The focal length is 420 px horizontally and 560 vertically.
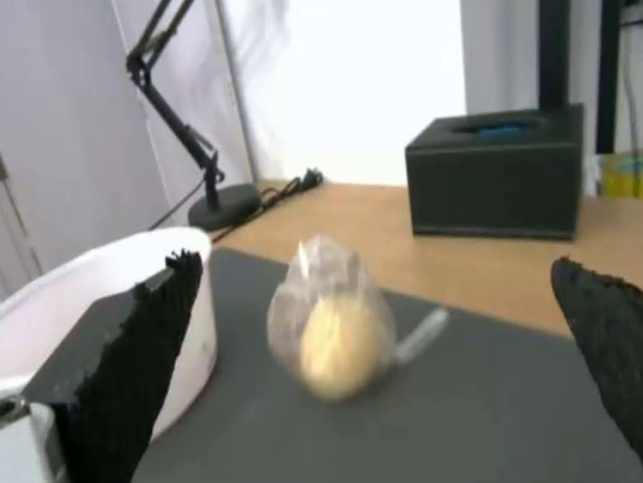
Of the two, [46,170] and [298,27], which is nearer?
[298,27]

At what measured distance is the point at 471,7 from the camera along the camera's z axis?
0.601 meters

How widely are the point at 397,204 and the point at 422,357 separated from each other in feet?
1.090

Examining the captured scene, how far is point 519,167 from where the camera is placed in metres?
0.459

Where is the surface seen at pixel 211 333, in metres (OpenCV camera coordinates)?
(-0.109, 0.070, 0.417)

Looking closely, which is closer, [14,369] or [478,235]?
[14,369]

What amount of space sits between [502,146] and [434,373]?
9.02 inches

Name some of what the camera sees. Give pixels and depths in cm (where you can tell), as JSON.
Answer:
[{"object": "bowl", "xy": [65, 318]}, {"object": "knotted bag", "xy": [336, 332], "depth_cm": 32.9}]

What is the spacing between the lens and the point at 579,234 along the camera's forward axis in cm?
47.2

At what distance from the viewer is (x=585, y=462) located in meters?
0.255

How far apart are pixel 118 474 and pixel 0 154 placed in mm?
1039

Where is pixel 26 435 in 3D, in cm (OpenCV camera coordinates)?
(-4.7, 2.3, 6.6)

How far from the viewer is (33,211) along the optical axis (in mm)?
942

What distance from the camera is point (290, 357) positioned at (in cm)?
34.7

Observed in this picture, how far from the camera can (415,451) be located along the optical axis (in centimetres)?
29.5

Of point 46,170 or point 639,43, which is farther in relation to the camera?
point 639,43

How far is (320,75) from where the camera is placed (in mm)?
785

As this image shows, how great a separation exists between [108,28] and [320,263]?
0.974m
